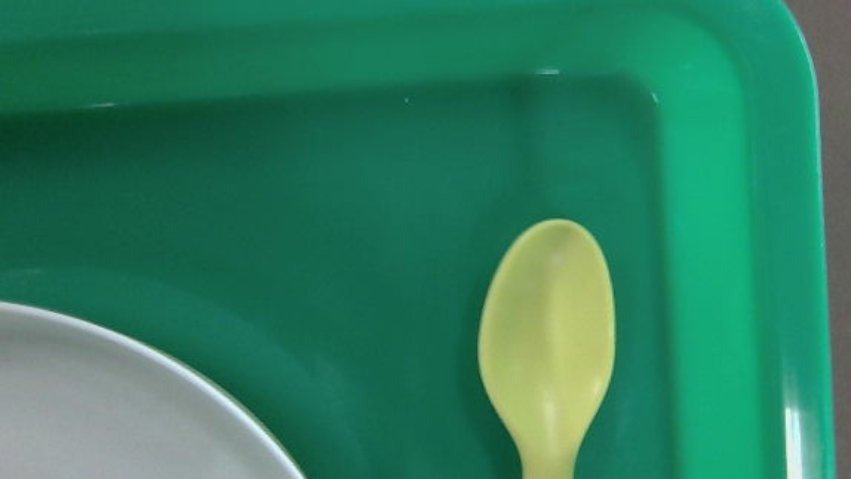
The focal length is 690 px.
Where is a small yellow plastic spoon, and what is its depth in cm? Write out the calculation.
Location: (546, 335)
Endpoints: (485, 388), (608, 388)
Apparent size = 608 - 485 = 123 px
Actual size ≈ 2.8 cm
Distance = focal length · actual size / apparent size = 690 · 2.8 / 123 = 15.7 cm
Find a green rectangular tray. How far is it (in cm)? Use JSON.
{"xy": [297, 11], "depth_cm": 13.6}
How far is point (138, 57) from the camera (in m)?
0.145
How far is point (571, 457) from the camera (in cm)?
15.4
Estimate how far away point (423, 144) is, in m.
0.169
